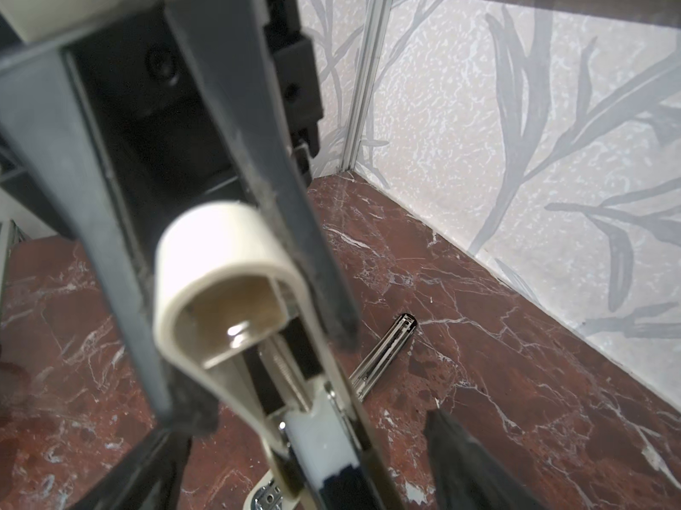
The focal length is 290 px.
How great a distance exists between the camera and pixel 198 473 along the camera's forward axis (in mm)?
256

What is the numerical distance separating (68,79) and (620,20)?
0.587 metres

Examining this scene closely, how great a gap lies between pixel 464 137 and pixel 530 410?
43.8 cm

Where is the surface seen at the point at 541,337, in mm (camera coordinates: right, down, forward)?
(300, 118, 479)

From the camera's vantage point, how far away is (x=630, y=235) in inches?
17.94

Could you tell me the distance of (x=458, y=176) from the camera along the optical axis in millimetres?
617

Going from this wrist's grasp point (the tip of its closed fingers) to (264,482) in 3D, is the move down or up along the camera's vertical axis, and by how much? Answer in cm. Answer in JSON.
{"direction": "down", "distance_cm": 13.6}

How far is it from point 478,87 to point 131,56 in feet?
1.991

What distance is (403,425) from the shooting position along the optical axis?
1.098ft

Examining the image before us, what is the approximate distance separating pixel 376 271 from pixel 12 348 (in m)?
0.503

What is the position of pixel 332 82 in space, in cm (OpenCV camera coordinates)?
(-2.3, -37.2, 66.6)

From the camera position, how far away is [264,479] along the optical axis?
9.67 inches

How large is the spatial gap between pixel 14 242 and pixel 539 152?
0.865 meters

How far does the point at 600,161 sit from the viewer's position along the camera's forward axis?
458 mm

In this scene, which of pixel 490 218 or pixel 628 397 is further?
pixel 490 218

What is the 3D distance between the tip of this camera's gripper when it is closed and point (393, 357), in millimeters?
297

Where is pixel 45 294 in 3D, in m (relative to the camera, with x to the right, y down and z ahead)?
(-0.405, 0.051, 0.345)

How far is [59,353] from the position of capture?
0.977ft

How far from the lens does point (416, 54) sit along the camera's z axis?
610 millimetres

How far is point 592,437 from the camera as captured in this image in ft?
1.241

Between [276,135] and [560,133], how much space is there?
568 millimetres

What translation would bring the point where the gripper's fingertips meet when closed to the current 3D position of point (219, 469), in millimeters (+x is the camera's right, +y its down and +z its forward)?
(-103, 144, 170)

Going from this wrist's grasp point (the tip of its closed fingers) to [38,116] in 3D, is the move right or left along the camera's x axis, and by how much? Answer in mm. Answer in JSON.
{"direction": "left", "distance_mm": 47}

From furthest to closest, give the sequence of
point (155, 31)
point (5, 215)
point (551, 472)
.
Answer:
1. point (5, 215)
2. point (551, 472)
3. point (155, 31)

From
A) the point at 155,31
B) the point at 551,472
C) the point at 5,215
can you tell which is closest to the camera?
the point at 155,31

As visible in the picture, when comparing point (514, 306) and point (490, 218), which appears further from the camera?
point (490, 218)

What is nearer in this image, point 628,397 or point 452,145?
point 628,397
